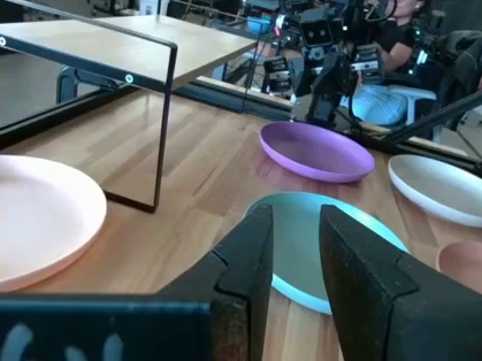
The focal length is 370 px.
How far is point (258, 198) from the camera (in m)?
0.478
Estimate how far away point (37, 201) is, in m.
0.368
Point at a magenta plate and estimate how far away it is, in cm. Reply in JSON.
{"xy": [314, 152], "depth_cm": 64.8}
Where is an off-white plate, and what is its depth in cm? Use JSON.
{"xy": [442, 187], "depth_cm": 64.6}
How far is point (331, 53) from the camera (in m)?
0.566
